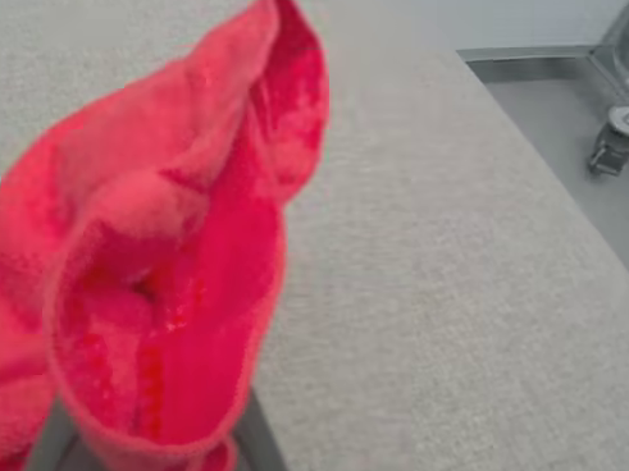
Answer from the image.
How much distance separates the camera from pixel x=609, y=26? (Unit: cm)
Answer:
93.5cm
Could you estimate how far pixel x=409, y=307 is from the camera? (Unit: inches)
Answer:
10.2in
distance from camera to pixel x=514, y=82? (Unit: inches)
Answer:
37.9in
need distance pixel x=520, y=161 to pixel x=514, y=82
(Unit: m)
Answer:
0.672m
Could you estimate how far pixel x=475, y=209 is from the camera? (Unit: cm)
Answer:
30.5cm
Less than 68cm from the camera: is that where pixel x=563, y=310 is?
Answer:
yes
